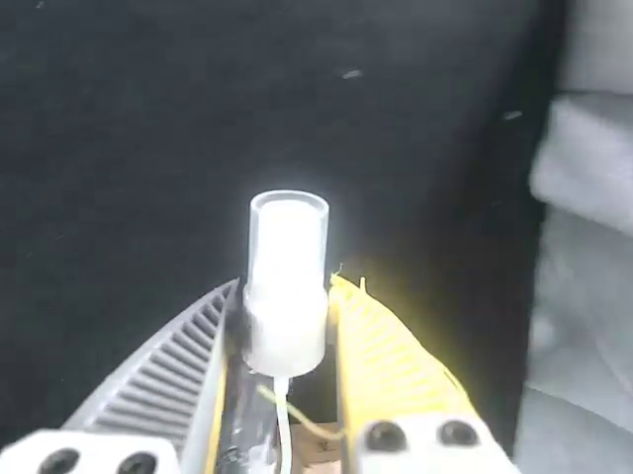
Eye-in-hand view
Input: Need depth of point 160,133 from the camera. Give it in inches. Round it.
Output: Roughly 11 inches from the viewpoint.
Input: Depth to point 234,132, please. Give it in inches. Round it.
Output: 12 inches, roughly.
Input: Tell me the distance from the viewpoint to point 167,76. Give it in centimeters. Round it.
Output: It's about 27 centimeters away.
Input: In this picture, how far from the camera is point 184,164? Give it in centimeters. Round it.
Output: Point 184,164 sits about 28 centimeters away.
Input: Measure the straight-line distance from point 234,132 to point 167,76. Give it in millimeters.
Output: They're about 52 millimeters apart.
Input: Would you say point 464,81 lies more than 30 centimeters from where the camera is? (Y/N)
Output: Y
